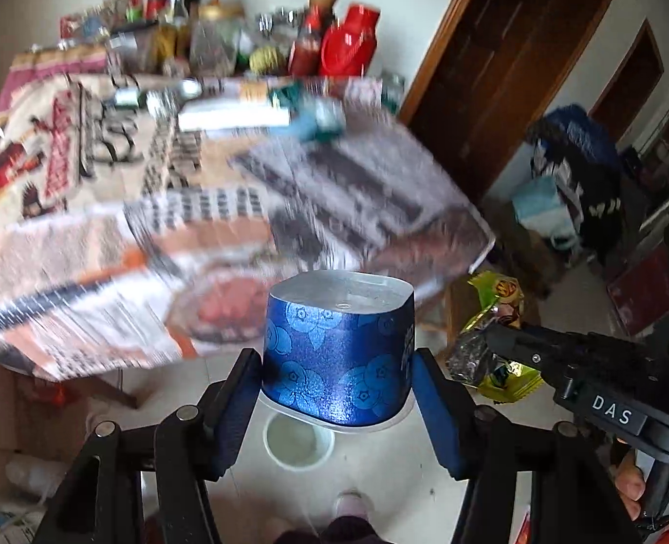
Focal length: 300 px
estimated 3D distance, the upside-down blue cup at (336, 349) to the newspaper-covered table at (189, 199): 25.9 cm
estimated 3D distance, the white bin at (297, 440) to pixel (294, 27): 118.8 cm
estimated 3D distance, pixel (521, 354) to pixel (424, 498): 99.6 cm
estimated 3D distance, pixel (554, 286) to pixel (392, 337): 206.6 cm
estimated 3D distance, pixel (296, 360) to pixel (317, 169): 30.2 cm
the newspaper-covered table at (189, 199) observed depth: 28.0 cm
